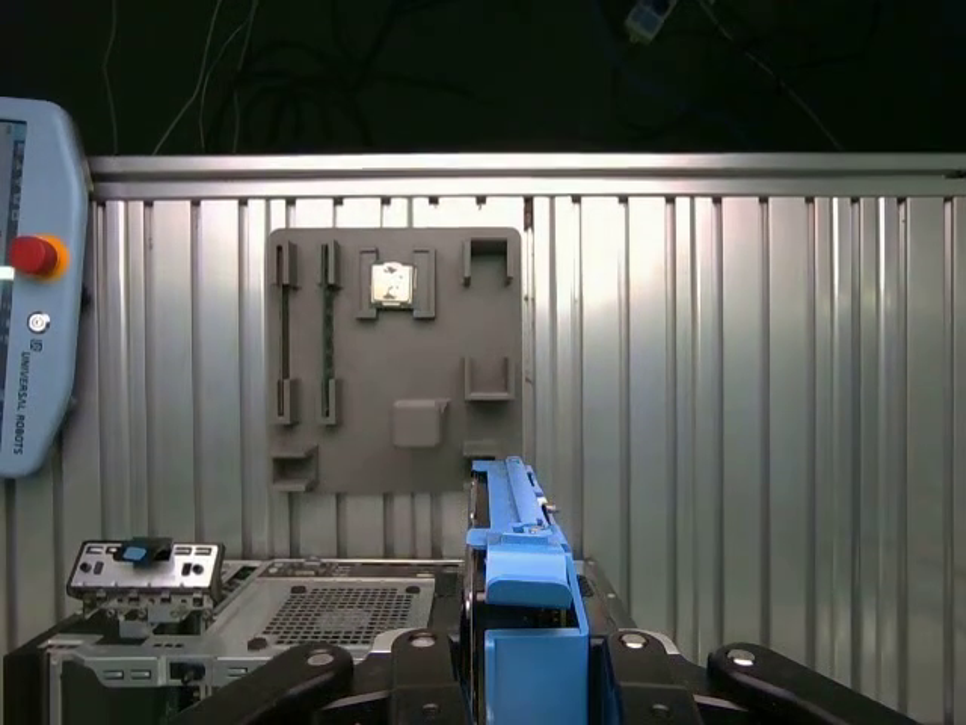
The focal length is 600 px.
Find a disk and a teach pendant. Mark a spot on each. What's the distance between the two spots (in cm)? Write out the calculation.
Disk: at (513, 550), depth ≈ 13.4 cm
Teach pendant: at (32, 287), depth ≈ 46.0 cm
Gap across the image ≈ 37.3 cm
Depth gap = 46.0 − 13.4 = 32.6 cm
Straight-line distance = √(gap across the image² + depth gap²) = √(37.3² + 32.6²) = 49.5 cm
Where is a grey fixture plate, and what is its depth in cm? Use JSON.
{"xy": [396, 363], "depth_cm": 49.1}
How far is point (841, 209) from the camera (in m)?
0.506
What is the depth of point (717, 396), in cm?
50.6
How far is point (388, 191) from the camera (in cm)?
49.9
